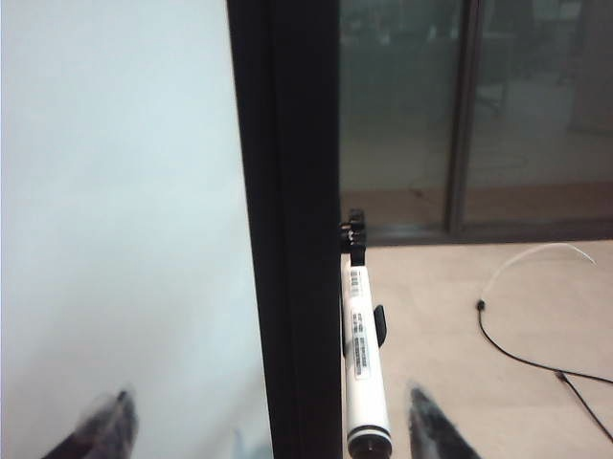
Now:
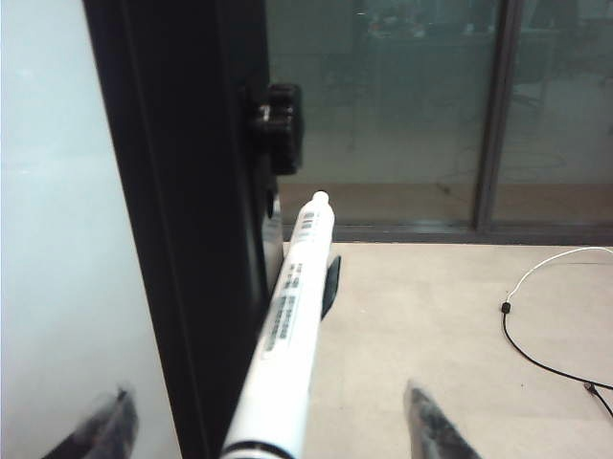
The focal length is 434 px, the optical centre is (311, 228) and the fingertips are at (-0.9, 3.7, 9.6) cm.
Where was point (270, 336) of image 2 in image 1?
[356, 365]
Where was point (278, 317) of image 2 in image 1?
[357, 352]
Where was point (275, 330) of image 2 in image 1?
[358, 361]
